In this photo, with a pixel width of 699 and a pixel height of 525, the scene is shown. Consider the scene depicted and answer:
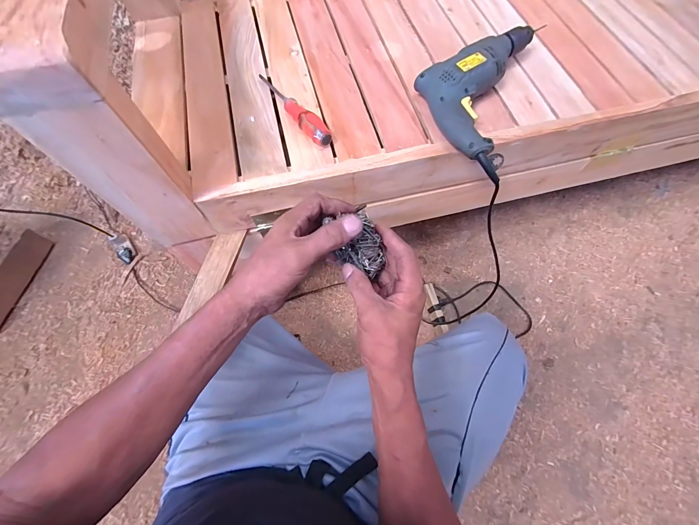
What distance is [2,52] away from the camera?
0.262 metres

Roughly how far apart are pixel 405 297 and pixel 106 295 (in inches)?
37.26

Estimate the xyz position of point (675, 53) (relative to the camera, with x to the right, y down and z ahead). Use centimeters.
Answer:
(65.1, -41.6, 61.5)

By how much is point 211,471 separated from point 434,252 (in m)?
0.786

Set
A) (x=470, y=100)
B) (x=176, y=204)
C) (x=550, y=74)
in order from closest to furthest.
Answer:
(x=176, y=204), (x=470, y=100), (x=550, y=74)

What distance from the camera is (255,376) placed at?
0.551 metres

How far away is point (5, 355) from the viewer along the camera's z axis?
824 mm

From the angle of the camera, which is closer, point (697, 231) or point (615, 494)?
point (615, 494)

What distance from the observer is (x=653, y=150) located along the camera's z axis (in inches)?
27.10

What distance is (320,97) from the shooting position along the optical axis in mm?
558

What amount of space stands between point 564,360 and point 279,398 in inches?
30.09

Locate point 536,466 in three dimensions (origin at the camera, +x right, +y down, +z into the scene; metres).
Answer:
(0.437, 0.477, 0.723)

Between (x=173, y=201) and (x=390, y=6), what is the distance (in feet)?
2.050

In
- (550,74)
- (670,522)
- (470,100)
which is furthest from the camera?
(670,522)

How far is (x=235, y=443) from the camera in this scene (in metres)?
0.473

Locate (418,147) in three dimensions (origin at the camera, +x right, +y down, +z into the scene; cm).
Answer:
(11.5, -19.0, 51.3)

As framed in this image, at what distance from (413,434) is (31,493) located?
0.319 m

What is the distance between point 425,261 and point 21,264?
1.169 m

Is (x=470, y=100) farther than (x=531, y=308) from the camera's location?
No

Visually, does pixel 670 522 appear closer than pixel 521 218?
Yes

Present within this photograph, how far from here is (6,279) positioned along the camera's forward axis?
2.766 ft

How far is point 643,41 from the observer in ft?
2.067

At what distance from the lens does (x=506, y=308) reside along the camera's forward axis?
90.7 cm
